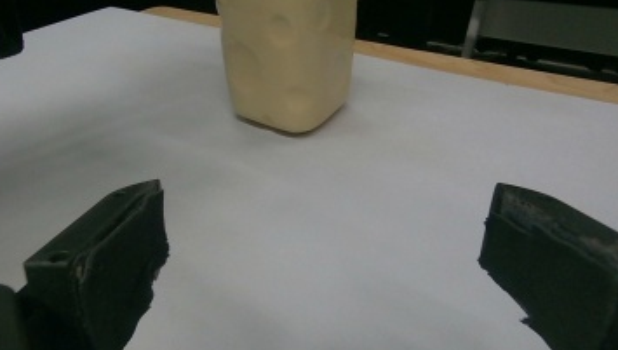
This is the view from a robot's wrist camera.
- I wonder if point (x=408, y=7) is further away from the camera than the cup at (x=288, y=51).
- yes
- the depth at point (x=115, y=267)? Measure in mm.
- 68 mm
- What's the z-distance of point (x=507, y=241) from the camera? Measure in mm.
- 85 mm
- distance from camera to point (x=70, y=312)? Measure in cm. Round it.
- 6 cm
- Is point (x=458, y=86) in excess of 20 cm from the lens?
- yes
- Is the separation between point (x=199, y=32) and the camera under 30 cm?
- no
